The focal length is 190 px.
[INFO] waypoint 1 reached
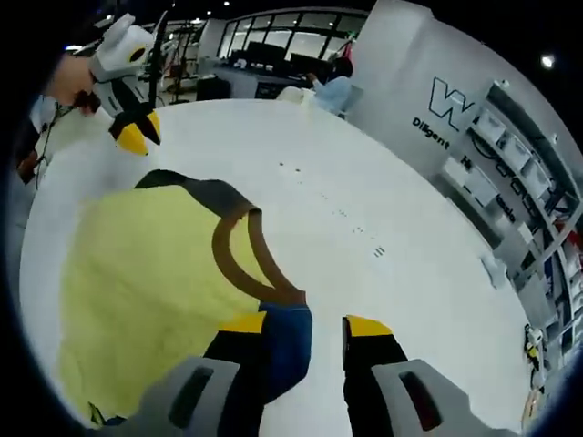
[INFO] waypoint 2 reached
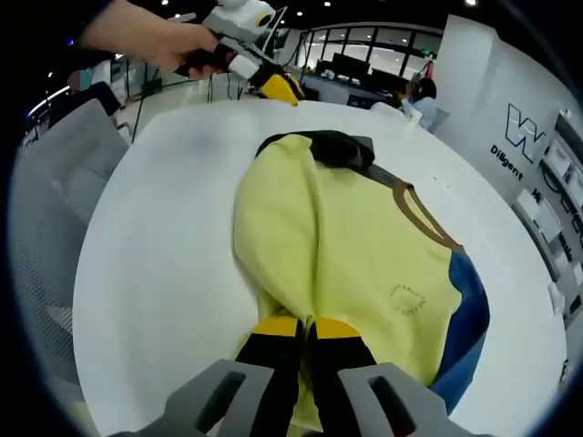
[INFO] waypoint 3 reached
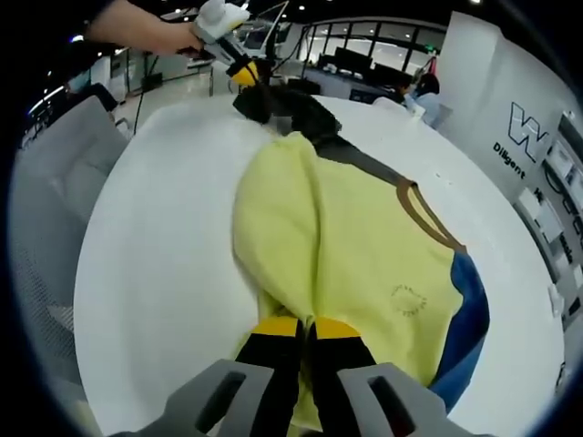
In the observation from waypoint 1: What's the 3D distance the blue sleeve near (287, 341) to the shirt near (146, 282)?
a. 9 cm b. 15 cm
b. 15 cm
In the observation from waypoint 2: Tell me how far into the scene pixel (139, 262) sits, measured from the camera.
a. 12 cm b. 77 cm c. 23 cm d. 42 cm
a. 12 cm
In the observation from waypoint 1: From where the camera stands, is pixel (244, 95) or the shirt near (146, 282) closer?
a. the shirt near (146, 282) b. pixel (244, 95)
a. the shirt near (146, 282)
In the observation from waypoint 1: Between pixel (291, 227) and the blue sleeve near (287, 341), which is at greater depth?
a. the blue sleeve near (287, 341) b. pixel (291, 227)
b. pixel (291, 227)
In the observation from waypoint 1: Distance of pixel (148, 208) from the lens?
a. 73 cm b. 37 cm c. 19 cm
c. 19 cm
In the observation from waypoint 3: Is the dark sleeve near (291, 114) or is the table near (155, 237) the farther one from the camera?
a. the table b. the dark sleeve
b. the dark sleeve
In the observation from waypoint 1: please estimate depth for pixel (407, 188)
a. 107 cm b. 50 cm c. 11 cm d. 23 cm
b. 50 cm
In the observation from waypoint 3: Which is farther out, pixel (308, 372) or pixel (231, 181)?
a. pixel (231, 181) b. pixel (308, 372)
a. pixel (231, 181)
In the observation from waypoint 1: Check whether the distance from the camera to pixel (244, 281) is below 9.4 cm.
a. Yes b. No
b. No
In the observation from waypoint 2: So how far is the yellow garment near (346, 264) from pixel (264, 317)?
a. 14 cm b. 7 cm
b. 7 cm
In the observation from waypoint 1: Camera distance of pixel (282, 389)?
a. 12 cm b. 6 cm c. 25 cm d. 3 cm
a. 12 cm
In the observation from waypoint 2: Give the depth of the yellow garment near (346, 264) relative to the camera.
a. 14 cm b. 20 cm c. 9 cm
a. 14 cm
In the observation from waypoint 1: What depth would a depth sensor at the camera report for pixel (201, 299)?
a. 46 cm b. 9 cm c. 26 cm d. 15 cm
d. 15 cm
